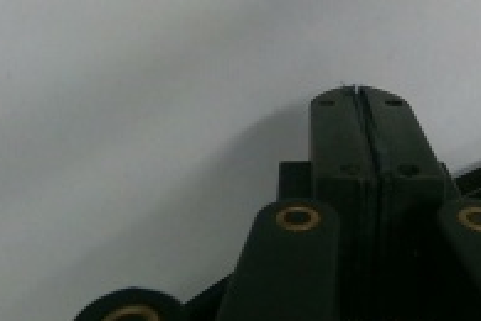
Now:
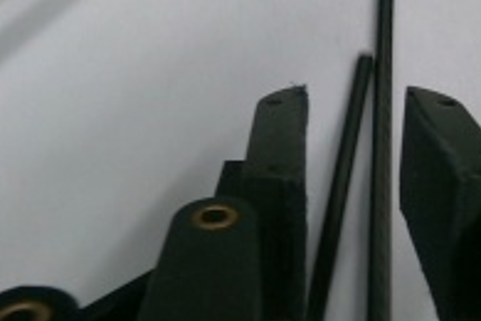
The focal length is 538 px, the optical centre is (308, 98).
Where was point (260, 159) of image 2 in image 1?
on the gripper
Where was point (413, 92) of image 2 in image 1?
on the gripper
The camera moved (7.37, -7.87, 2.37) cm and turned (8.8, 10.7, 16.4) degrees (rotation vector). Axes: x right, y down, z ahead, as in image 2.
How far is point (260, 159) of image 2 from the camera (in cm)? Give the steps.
In image 1: it moves with the camera, so can't triangulate
Depth ≈ 7.9 cm
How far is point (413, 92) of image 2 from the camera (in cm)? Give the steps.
In image 1: it moves with the camera, so can't triangulate
Depth ≈ 9.8 cm
